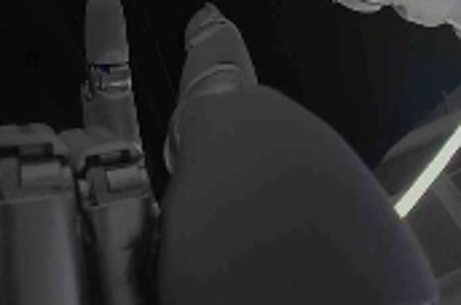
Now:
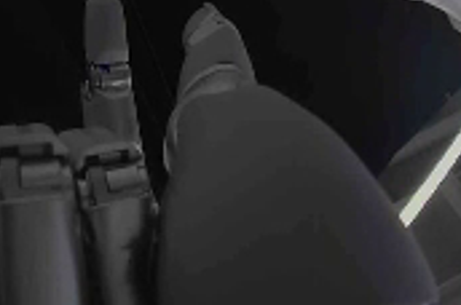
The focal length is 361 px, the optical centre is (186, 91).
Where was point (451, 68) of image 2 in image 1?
[446, 68]
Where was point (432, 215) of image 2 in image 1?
[426, 215]
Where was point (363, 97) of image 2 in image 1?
[359, 90]
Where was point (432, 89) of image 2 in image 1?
[429, 87]
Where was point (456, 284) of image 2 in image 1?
[445, 285]
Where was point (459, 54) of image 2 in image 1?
[457, 56]
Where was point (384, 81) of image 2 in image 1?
[381, 76]
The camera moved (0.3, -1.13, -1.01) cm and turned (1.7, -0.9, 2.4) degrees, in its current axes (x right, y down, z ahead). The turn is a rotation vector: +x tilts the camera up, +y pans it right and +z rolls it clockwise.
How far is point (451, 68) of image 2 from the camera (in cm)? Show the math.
In image 1: (446, 68)
Lens distortion: too large to triangulate
Depth by eye ≈ 140.5 cm
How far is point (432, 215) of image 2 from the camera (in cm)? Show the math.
In image 1: (426, 215)
Lens distortion: too large to triangulate
Depth by eye ≈ 211.8 cm
